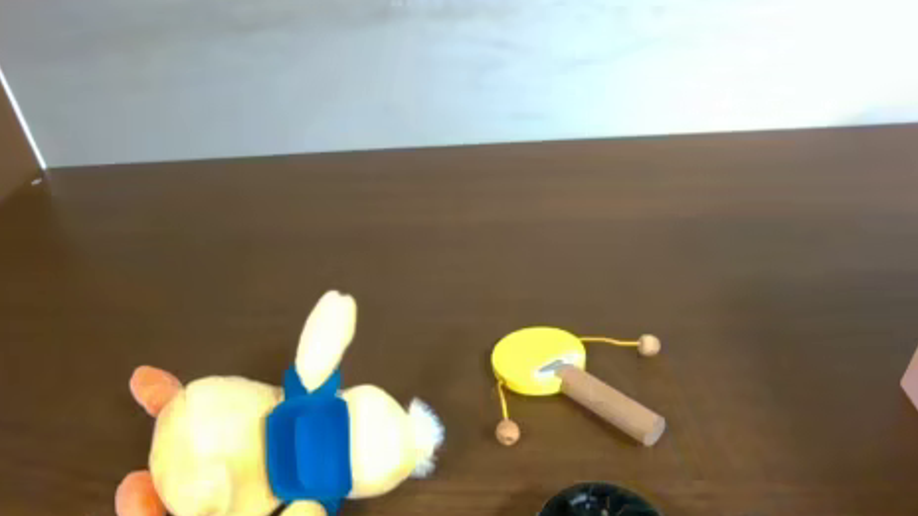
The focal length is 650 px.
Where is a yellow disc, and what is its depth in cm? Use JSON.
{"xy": [531, 348], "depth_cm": 34.7}
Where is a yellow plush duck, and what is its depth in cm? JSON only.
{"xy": [303, 445], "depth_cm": 26.1}
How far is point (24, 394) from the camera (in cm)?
39.2
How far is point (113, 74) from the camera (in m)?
0.63
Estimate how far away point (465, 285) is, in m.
0.43
